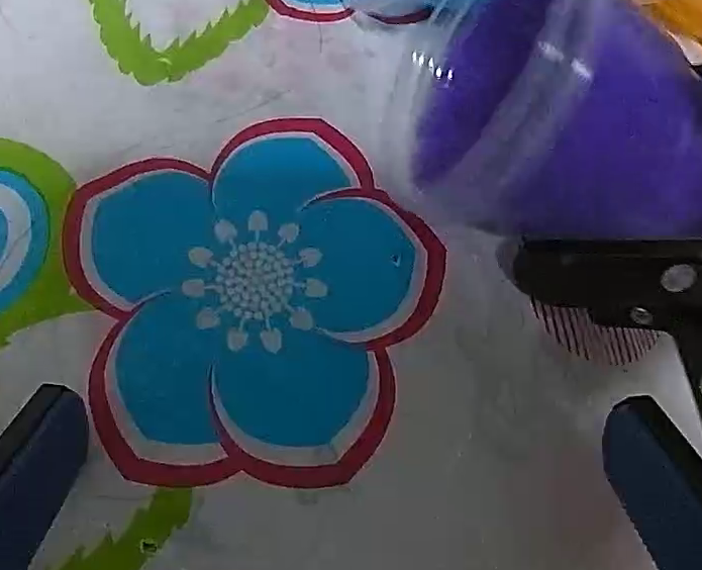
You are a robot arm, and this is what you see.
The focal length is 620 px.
estimated depth of pixel <141, 513>: 113 millimeters
proximity winner pixel <587, 50> vs pixel <67, 126>: pixel <587, 50>
lens-to-pixel <683, 344> distance: 102 millimeters
